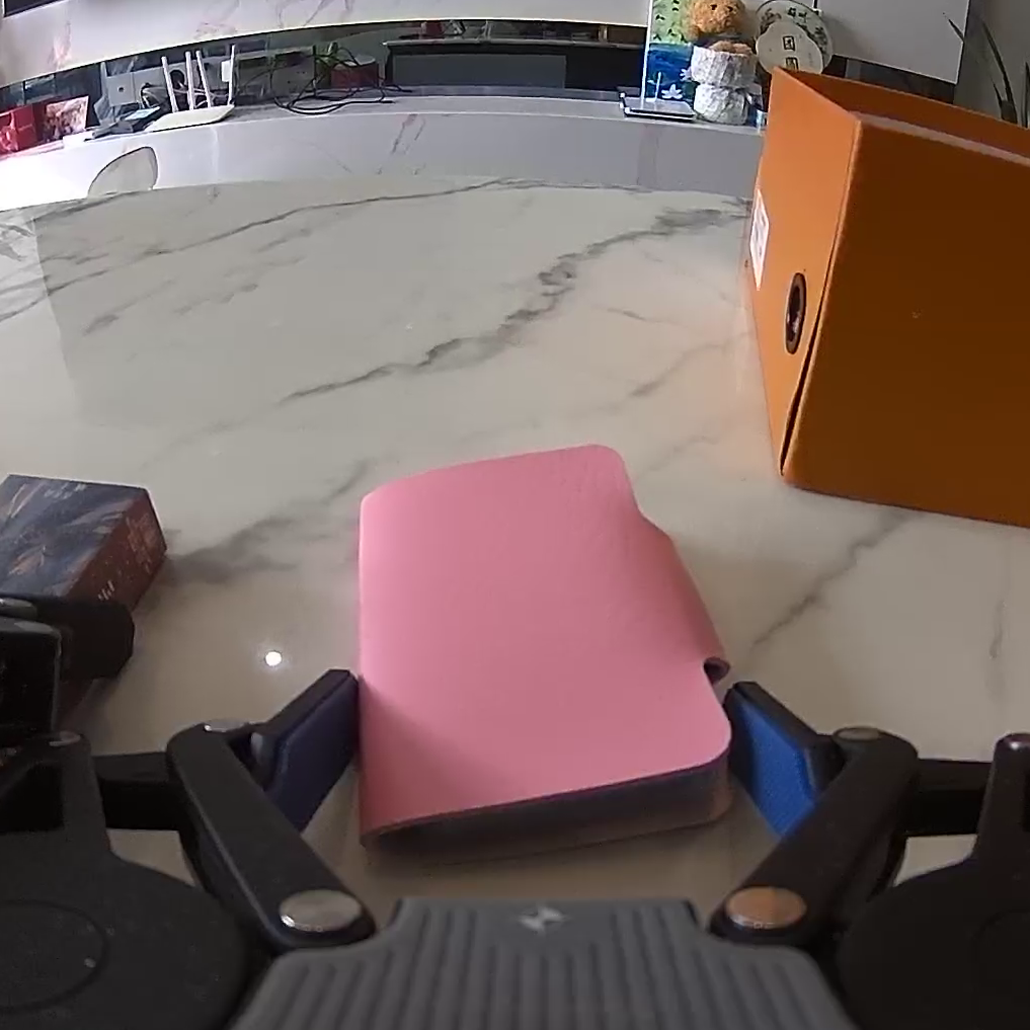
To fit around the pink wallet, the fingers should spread 6.8cm.
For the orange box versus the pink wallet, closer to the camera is the pink wallet.
